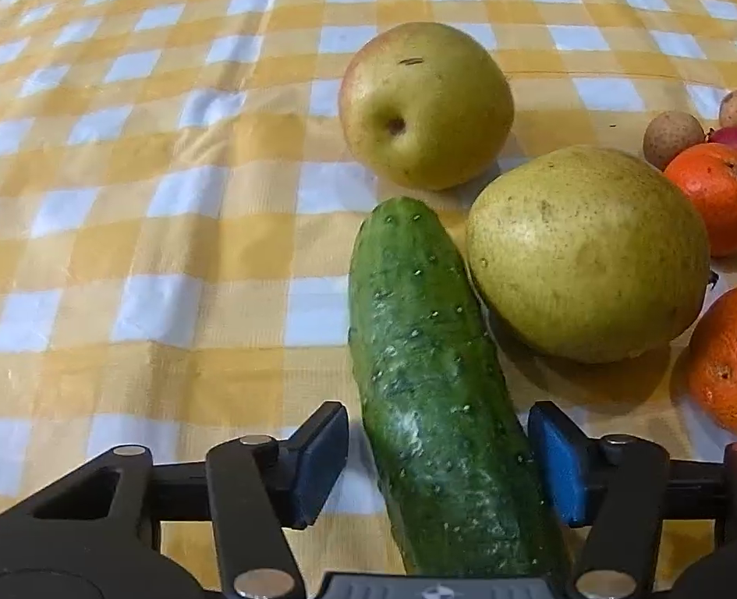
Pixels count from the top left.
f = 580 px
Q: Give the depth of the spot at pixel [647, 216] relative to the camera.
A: roughly 12.9 centimeters
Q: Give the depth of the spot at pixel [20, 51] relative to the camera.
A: roughly 32.4 centimeters
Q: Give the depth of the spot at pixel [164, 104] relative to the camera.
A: roughly 26.3 centimeters
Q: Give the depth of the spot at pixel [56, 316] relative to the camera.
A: roughly 19.6 centimeters
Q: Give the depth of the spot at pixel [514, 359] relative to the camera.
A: roughly 17.3 centimeters
